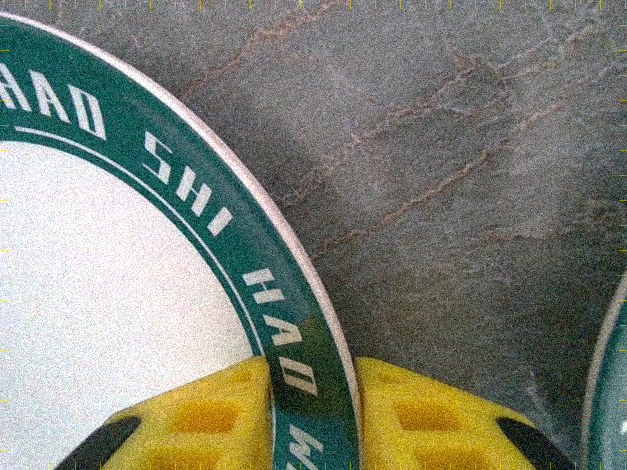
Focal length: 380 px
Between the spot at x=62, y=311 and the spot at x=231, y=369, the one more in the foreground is the spot at x=231, y=369.
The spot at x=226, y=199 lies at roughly 78 millimeters from the camera.
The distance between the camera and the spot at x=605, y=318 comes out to 75 millimeters.
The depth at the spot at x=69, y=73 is 82 millimeters.
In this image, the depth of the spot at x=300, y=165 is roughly 84 millimeters.
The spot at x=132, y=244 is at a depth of 99 millimeters.
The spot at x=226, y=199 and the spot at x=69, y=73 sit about 45 millimeters from each other.
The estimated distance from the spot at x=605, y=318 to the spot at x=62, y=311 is 140 millimeters.
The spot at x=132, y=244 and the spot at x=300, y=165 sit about 50 millimeters from each other.
